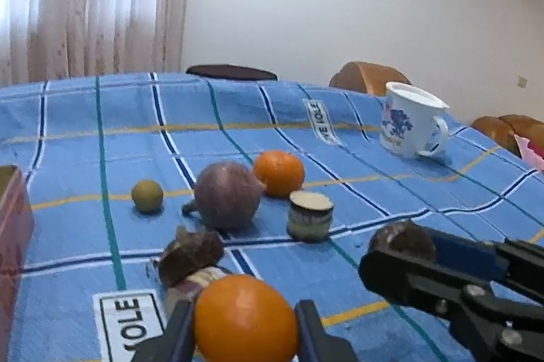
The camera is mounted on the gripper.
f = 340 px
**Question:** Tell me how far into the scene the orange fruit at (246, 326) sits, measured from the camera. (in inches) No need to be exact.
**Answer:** 4 in

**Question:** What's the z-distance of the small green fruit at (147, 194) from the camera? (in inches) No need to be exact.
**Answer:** 10 in

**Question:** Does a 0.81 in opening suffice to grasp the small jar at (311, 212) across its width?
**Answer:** no

